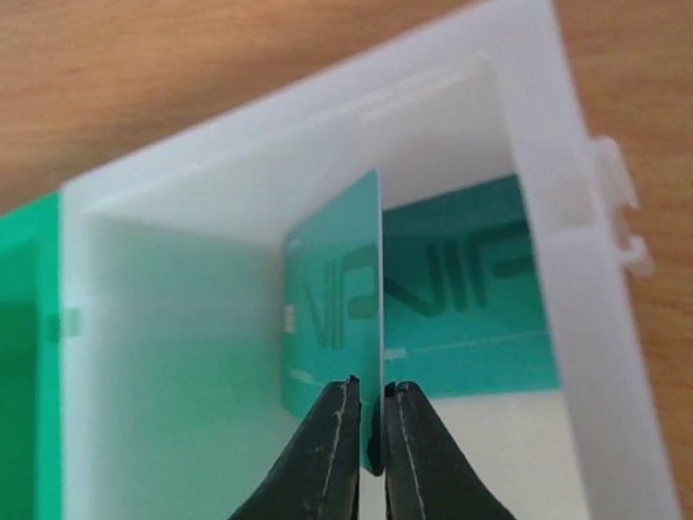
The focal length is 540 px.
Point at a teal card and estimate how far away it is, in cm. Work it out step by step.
Position in the image: (464, 318)
Edges: (436, 196), (475, 394)
Size in the image = sqrt((475 - 436)^2 + (394 - 196)^2) = 202 px
Real size ≈ 5.4 cm
Distance = focal length * real size / size in the image = 540 * 5.4 / 202 = 14.4 cm
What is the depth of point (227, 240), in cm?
16.1
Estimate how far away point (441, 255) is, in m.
0.15
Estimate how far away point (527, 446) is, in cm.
14.3
